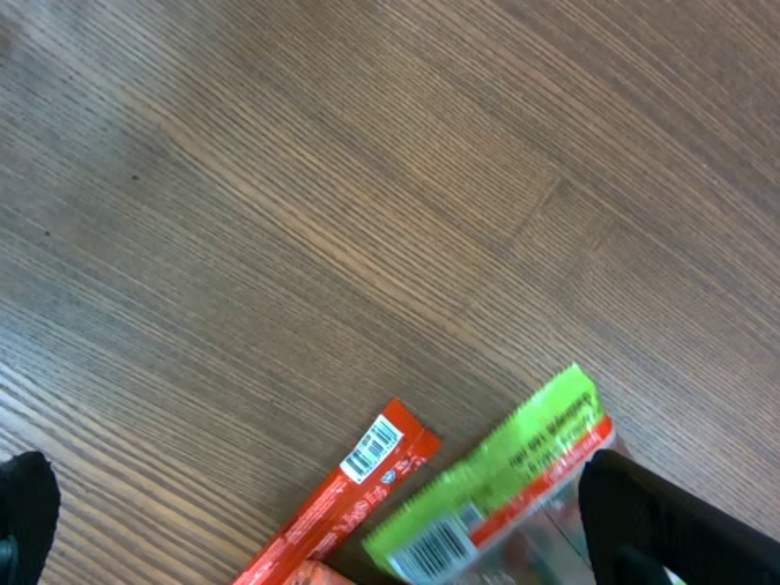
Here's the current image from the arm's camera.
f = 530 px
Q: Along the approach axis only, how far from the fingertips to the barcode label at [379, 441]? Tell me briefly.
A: 12.9 cm more.
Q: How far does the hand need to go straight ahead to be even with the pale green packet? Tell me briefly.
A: 12.8 cm ahead.
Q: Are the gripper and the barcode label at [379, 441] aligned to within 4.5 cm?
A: no
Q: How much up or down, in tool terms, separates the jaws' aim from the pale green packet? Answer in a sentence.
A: That's 14.7 cm down, gripper frame.
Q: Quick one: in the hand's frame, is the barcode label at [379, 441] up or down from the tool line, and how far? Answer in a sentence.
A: Shift 10.6 cm down.
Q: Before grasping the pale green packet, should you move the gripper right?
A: yes
